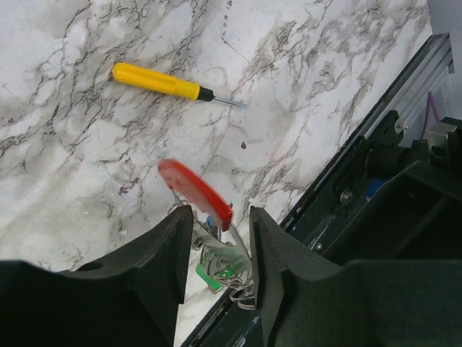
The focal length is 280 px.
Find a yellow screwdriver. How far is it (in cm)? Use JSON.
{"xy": [128, 74], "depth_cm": 25.2}
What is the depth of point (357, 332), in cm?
3.9
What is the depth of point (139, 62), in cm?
26.8
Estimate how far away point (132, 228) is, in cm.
30.2
